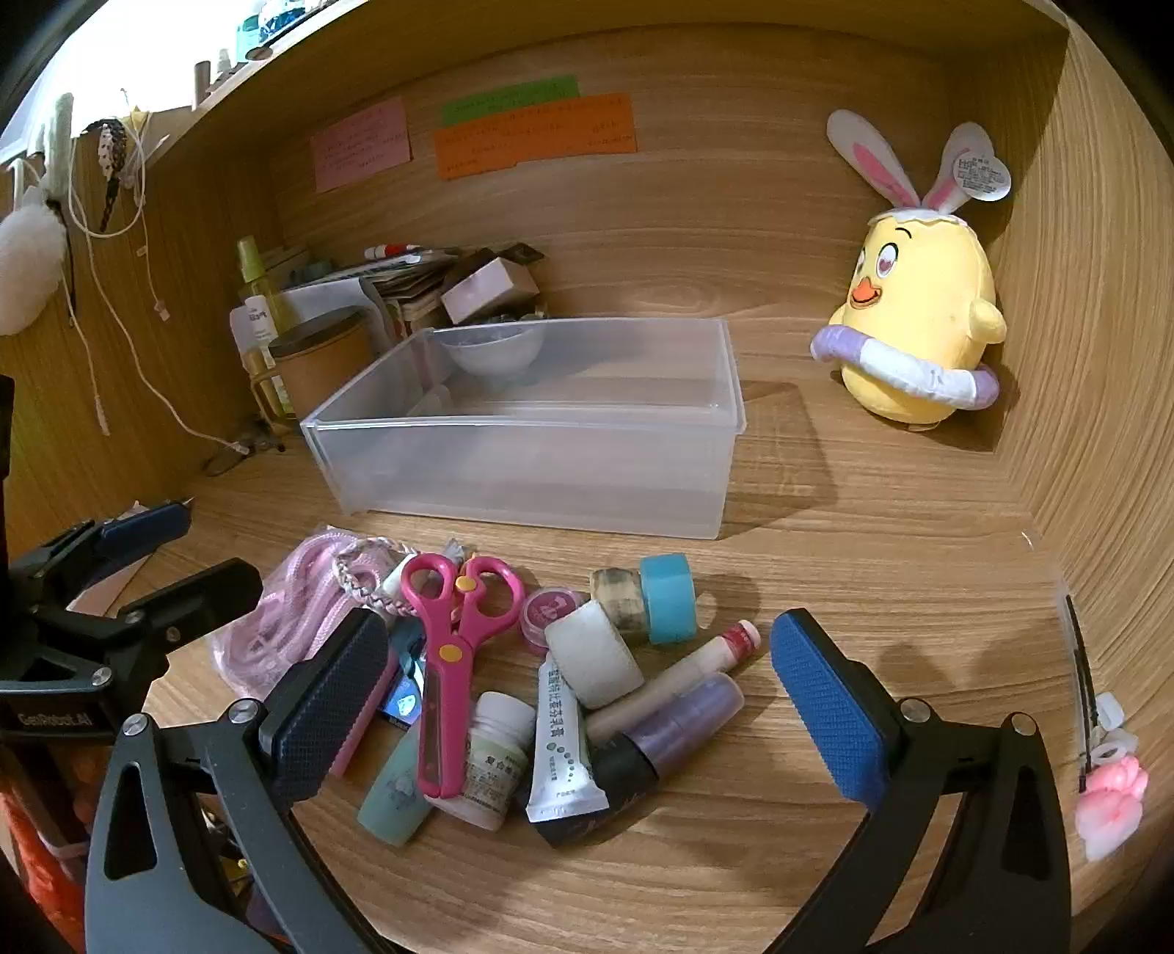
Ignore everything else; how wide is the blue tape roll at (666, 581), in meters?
About 0.020 m
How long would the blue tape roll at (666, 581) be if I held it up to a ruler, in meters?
About 0.038 m
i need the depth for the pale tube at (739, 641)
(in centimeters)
About 17.1 cm
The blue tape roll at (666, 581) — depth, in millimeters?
About 176 mm
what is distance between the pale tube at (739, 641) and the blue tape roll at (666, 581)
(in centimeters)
About 4.1 cm
